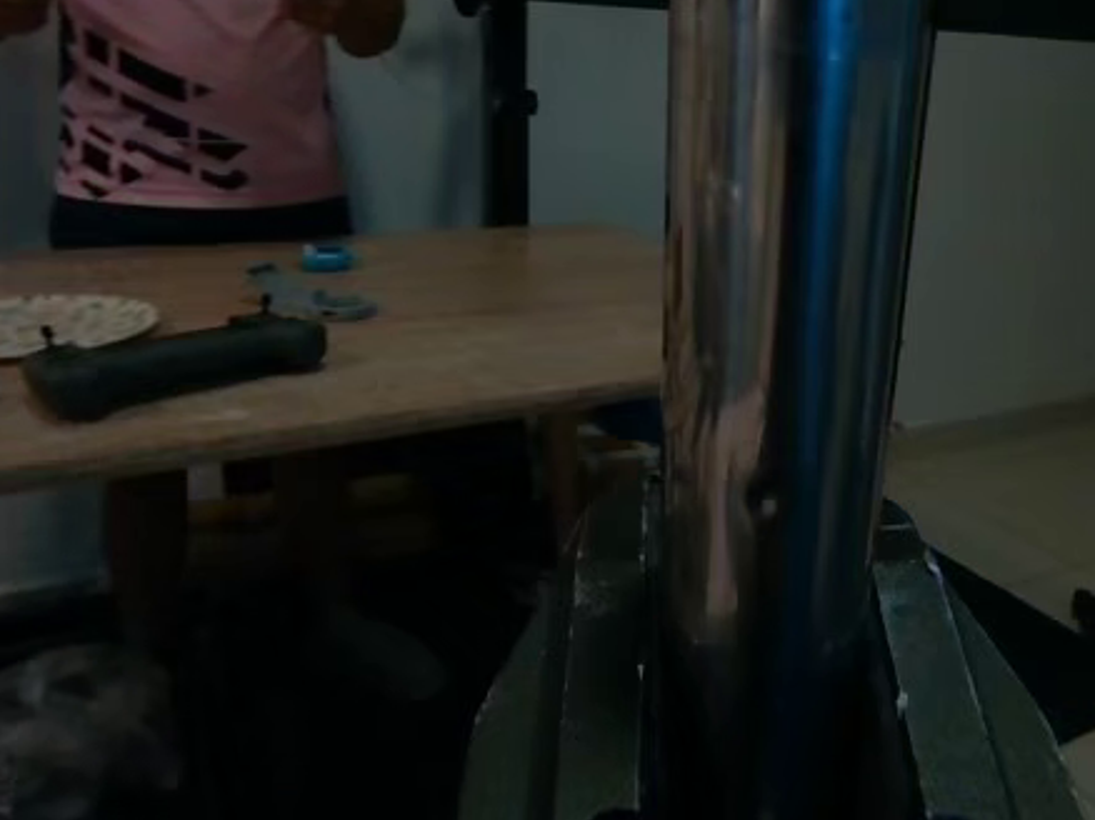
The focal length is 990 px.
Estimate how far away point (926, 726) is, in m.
0.067
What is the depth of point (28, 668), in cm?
107.5
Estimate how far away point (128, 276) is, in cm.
91.0
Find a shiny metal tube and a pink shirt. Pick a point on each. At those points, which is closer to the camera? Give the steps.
Shiny metal tube: at (753, 541), depth ≈ 7.0 cm
Pink shirt: at (193, 91), depth ≈ 100.0 cm
Compare the depths: 7.0 < 100.0
Closer: shiny metal tube
